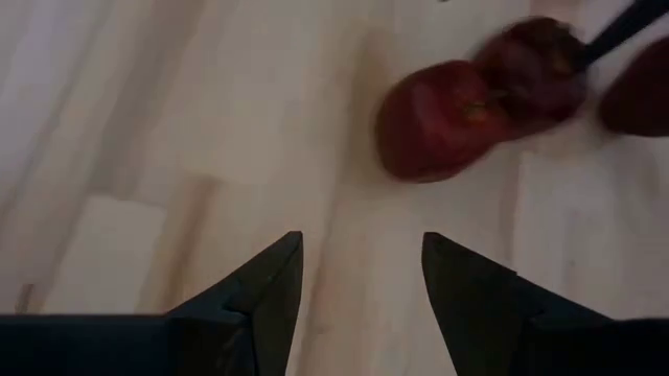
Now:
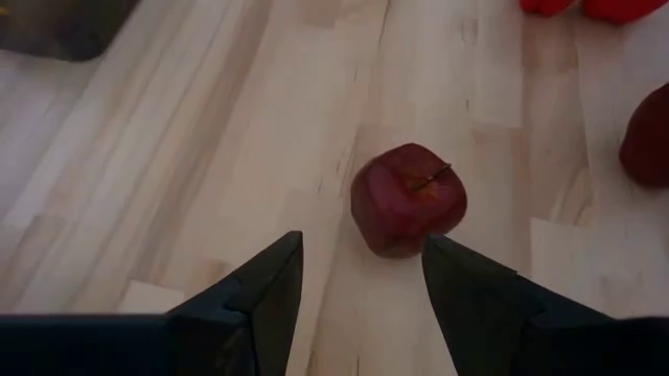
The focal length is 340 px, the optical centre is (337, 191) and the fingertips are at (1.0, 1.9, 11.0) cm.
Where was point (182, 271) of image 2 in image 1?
[160, 185]
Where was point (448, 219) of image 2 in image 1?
[486, 149]
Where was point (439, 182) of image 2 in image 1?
[486, 110]
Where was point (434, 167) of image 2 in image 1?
[480, 92]
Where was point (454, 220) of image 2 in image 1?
[488, 151]
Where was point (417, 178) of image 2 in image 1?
[464, 101]
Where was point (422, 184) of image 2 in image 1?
[467, 109]
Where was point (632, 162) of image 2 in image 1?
[613, 111]
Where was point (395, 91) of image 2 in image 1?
out of view
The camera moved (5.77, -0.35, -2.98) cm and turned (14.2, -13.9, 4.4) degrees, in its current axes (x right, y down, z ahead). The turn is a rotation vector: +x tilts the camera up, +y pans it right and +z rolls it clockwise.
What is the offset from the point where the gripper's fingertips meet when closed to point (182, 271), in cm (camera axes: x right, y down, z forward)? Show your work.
Same point in image 1: (160, 185)
Lens distortion: small
With the camera's turn undone = (160, 185) rotated by (-14.2, 13.9, -4.4) degrees = (255, 278)
Disparity in x = 255 − 182 = 73 px
Pixels from centre = 255 − 337 = -82 px
Depth = (focal length × move right − pixels from centre × move ahead) / disparity = (340 × 5.77 − (-82) × (-2.98)) / 73 = (1961.8 − 244.36) / 73 = 1717.44 / 73 = 23.5 cm
Right of the camera = (x − centre x) × depth / focal length = (182 − 337) × 23.5 / 340 = -10.7 cm
Down from the camera = (y − centre y) × depth / focal length = (271 − 191) × 23.5 / 340 = 5.5 cm
Offset = (right, down, depth) − fingertips = (-10.7, 5.5, 23.5) − (1.0, 1.9, 11.0) = (-11.7, 3.6, 12.5) cm
Would closing now pinch that exact spot? no
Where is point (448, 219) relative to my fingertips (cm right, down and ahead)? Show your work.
Same point in image 1: (486, 149)
Lens distortion: small
With the camera's turn undone = (486, 149) rotated by (-14.2, 13.9, -4.4) degrees = (597, 218)
Disparity in x = 597 − 448 = 149 px
Pixels from centre = 597 − 337 = 260 px
Depth = (focal length × move right − pixels from centre × move ahead) / disparity = (340 × 5.77 − 260 × (-2.98)) / 149 = (1961.8 − (-774.8)) / 149 = 2736.6 / 149 = 18.4 cm
Right of the camera = (x − centre x) × depth / focal length = (448 − 337) × 18.4 / 340 = 6.0 cm
Down from the camera = (y − centre y) × depth / focal length = (219 − 191) × 18.4 / 340 = 1.5 cm
Offset = (right, down, depth) − fingertips = (6.0, 1.5, 18.4) − (1.0, 1.9, 11.0) = (5.0, -0.4, 7.4) cm
Would closing now pinch that exact spot? no
